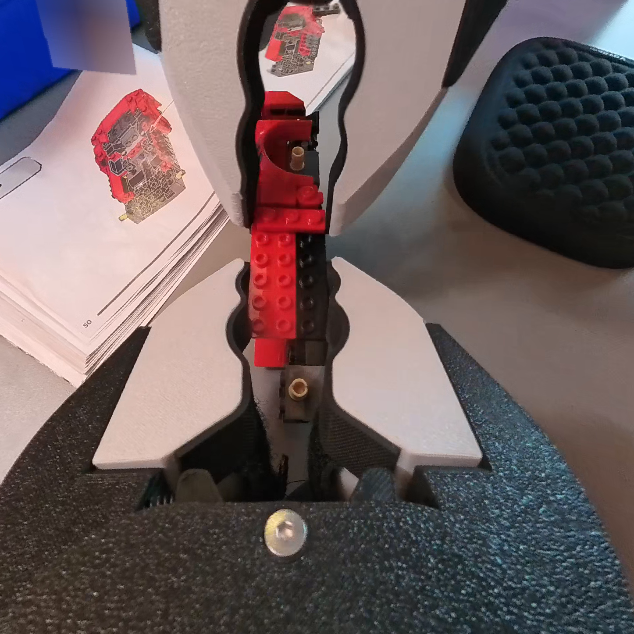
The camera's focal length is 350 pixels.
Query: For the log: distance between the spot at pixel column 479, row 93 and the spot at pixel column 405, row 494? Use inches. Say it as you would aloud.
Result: Eleven inches
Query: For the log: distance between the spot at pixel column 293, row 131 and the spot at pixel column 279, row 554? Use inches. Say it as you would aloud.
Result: Five inches
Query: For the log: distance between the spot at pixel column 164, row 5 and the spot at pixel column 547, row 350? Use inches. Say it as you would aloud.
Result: Eight inches
